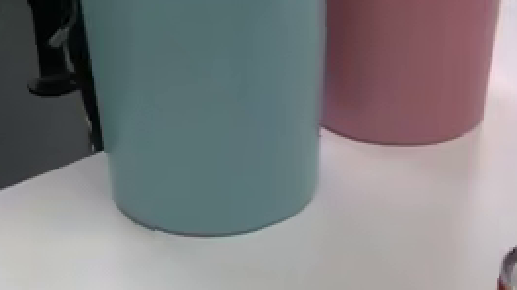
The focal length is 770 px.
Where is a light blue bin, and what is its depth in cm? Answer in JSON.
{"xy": [204, 2], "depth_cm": 41.4}
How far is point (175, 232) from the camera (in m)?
0.499
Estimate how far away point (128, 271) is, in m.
0.469
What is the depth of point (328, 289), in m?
0.448
